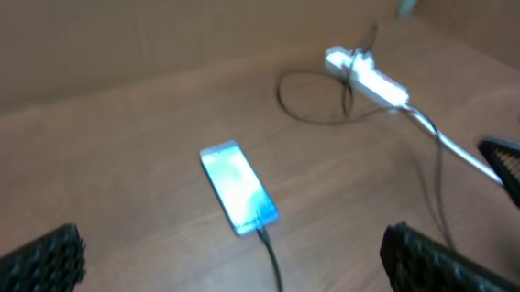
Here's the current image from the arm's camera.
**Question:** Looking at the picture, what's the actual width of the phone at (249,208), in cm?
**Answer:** approximately 7.3 cm

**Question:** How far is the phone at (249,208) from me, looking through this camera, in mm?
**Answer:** approximately 464 mm

